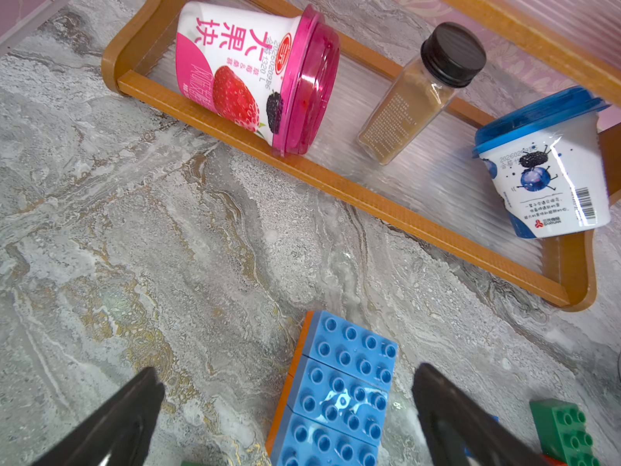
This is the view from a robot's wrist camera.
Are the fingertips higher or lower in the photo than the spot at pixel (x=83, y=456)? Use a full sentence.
In the photo, the fingertips appear higher than the spot at pixel (x=83, y=456).
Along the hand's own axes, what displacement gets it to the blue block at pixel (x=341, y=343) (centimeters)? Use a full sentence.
Move 3.8 cm to the right, 6.4 cm down and 6.9 cm forward.
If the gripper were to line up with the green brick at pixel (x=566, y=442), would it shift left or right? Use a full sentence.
To center on the green brick at pixel (x=566, y=442), the arm must translate right.
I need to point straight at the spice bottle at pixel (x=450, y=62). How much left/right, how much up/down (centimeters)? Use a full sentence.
For a straight-on approach to the spice bottle at pixel (x=450, y=62), shift the end effector 10.8 cm to the right and 10.2 cm up.
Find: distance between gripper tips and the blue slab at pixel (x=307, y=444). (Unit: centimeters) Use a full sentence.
The gap from the gripper tips to the blue slab at pixel (x=307, y=444) is around 10.1 cm.
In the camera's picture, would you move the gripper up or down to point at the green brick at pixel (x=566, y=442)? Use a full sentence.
In the camera picture, the vertical way to aim at the green brick at pixel (x=566, y=442) is down.
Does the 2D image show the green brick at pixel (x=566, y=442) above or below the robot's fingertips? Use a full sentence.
In the 2D image, the green brick at pixel (x=566, y=442) is below the robot's fingertips.
